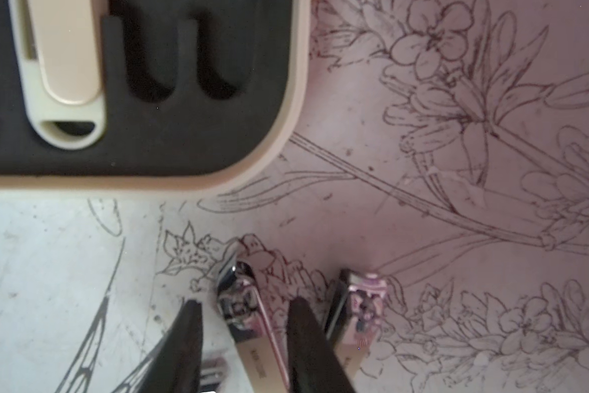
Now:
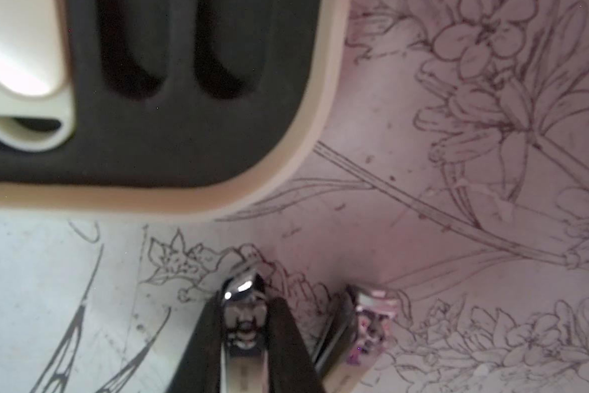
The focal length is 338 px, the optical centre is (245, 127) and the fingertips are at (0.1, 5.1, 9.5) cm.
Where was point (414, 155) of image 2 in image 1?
[387, 147]
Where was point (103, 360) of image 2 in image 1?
[124, 352]
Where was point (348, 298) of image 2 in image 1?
[342, 281]
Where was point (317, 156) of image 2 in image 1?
[304, 151]
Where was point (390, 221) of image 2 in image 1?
[374, 209]
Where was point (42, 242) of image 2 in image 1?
[74, 237]
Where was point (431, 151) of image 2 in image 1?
[401, 142]
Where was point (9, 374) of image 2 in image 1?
[40, 369]
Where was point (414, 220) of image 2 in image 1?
[395, 206]
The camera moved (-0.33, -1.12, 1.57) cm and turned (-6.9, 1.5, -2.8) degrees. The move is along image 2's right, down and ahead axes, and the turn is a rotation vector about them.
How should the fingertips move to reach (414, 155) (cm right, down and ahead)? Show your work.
Same point in image 1: (387, 147)
Lens distortion: small
Without the rotation = (387, 147) rotated by (6.9, -1.5, 2.8) degrees = (376, 113)
Parallax in y = 113 - 155 = -42 px
Pixels from centre = 113 - 127 = -14 px
Depth = (focal length · move down - pixels from centre · move ahead) / parallax = (338 · (-1.12) - (-14) · 1.57) / (-42) = (-378.56 - (-21.98)) / (-42) = -356.58 / (-42) = 8.5 cm
Right of the camera = (x - centre x) · depth / focal length = (414 - 245) · 8.5 / 338 = 4.2 cm
Down from the camera = (y - centre y) · depth / focal length = (155 - 127) · 8.5 / 338 = 0.7 cm
Offset = (right, down, depth) - fingertips = (4.2, 0.7, 8.5) - (0.1, 5.1, 9.5) = (4.1, -4.4, -1.0) cm
Is that point where the fingertips would close? no
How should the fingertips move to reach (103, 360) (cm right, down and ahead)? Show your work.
Same point in image 1: (124, 352)
Lens distortion: small
Without the rotation = (124, 352) rotated by (6.9, -1.5, 2.8) degrees = (113, 293)
Parallax in y = 293 - 360 = -67 px
Pixels from centre = 293 - 127 = 166 px
Depth = (focal length · move down - pixels from centre · move ahead) / parallax = (338 · (-1.12) - 166 · 1.57) / (-67) = (-378.56 - 260.62) / (-67) = -639.18 / (-67) = 9.5 cm
Right of the camera ≈ -4.0 cm
Down from the camera ≈ 6.1 cm
Offset = (right, down, depth) - fingertips = (-4.0, 6.1, 9.5) - (0.1, 5.1, 9.5) = (-4.1, 1.0, 0.0) cm
Is that point where the fingertips would close? maybe
